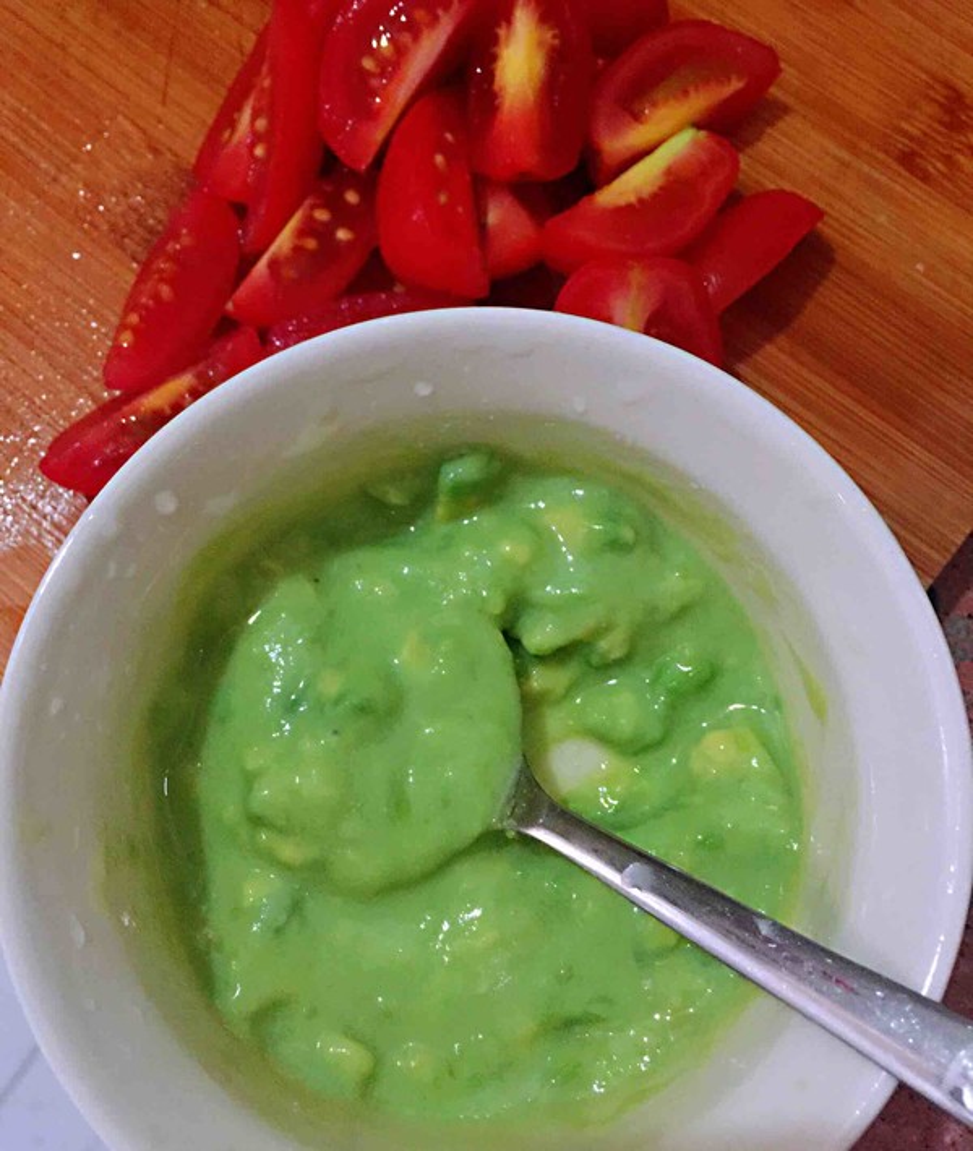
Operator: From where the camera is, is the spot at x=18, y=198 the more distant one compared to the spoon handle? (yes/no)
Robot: yes
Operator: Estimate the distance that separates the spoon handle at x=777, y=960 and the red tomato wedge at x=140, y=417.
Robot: 11.0 centimetres
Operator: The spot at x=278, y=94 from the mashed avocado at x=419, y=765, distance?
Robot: 9.2 centimetres
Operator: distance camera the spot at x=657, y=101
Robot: 24.9 centimetres
